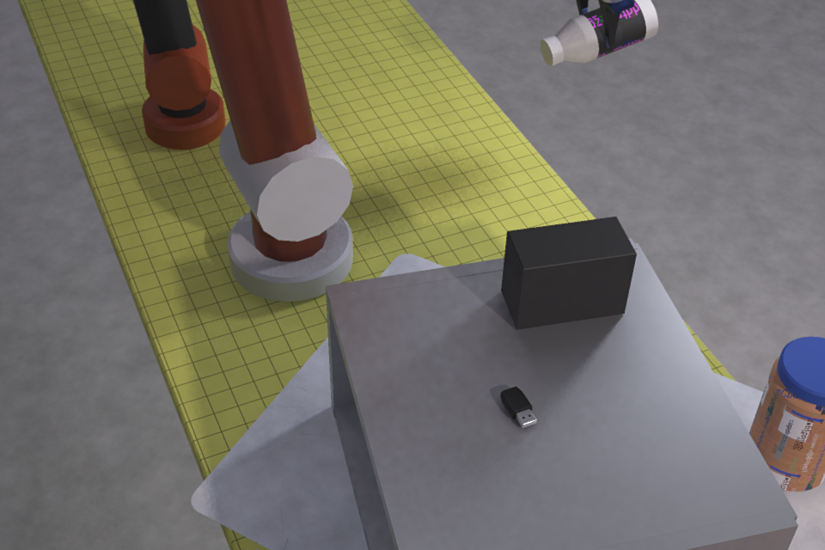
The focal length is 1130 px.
Input: Jaw opening for the box at (567, 271)? Answer in a sentence.
Output: The width across the box at (567, 271) works out to 11.1 cm.
